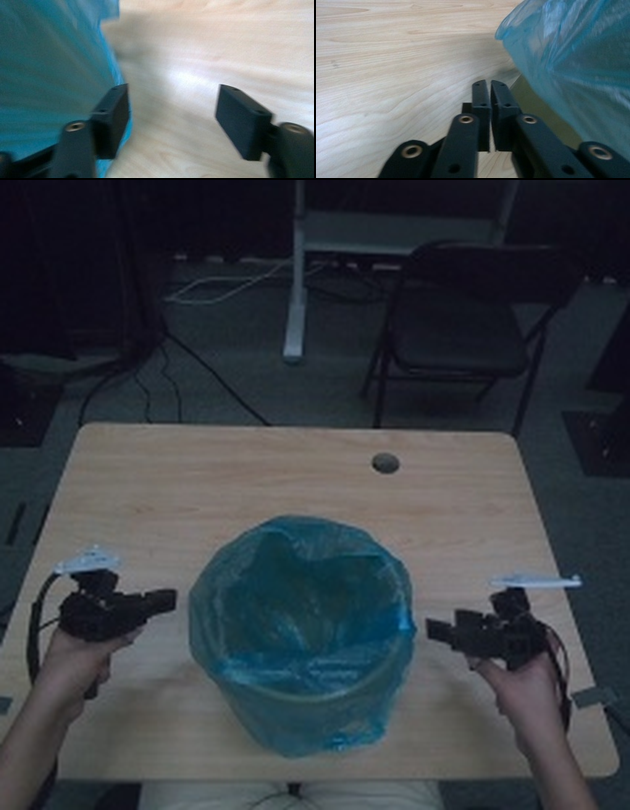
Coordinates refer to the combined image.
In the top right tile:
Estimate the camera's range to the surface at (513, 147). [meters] 0.078 m
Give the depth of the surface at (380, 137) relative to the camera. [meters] 0.153 m
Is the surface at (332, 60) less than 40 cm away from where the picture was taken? yep
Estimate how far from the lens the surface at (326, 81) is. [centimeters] 16.0 cm
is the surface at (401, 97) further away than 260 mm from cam nope
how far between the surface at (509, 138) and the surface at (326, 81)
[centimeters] 18.6 cm
